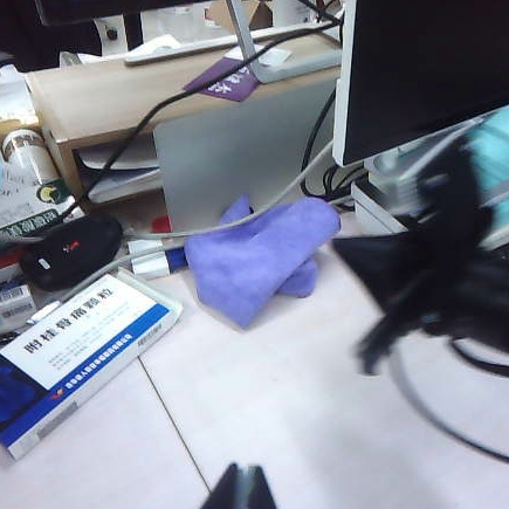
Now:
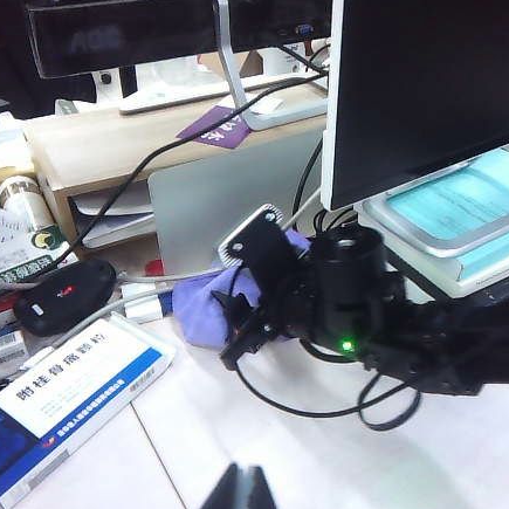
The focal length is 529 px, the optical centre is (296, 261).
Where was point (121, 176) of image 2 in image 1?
[126, 128]
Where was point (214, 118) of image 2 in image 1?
[221, 70]
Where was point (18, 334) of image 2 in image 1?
[25, 288]
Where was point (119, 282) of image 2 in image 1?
[126, 238]
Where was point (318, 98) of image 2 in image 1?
[329, 50]
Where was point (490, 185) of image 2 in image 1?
[506, 142]
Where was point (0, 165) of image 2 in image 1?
[4, 118]
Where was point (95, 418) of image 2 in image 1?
[103, 371]
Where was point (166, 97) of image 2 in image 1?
[173, 49]
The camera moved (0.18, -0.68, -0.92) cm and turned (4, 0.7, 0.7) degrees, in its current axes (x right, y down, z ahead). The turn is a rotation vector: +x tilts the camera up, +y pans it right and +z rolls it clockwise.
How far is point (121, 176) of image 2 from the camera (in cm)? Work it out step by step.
Same point in image 1: (126, 128)
Lens distortion: small
Corrected for the turn = (126, 128) rotated by (-4, -0.7, -0.7) degrees = (120, 168)
Shift in y = 168 − 176 = -8 px, too small to triangulate
Depth ≈ 62.2 cm
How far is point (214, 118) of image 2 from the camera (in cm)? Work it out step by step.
Same point in image 1: (221, 70)
Lens distortion: small
Corrected for the turn = (221, 70) rotated by (-4, -0.7, -0.7) degrees = (214, 111)
Shift in y = 111 − 118 = -7 px, too small to triangulate
Depth ≈ 74.6 cm
